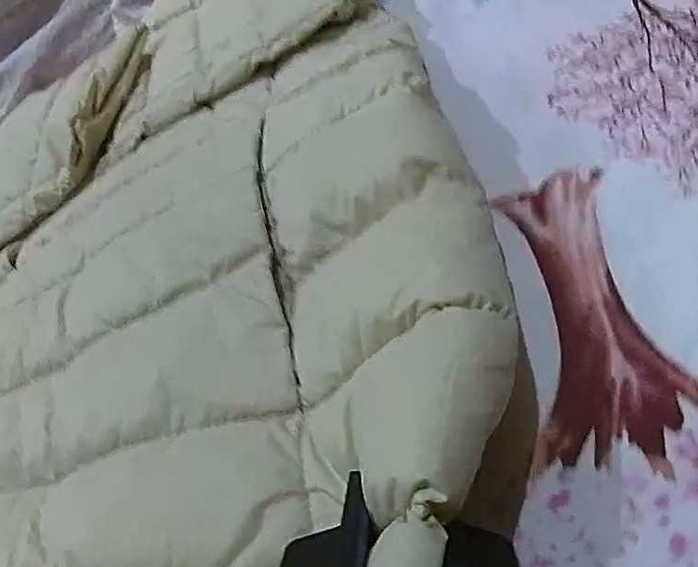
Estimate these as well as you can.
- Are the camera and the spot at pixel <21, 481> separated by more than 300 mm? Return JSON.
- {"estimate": false}
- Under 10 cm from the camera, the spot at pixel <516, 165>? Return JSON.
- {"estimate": false}
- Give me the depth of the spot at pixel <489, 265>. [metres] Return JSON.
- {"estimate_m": 0.133}
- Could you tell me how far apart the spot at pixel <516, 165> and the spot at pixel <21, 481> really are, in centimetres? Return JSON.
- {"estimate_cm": 21.7}
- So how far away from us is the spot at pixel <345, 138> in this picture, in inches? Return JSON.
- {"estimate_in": 7.1}
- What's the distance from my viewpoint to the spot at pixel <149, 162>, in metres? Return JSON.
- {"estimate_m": 0.268}
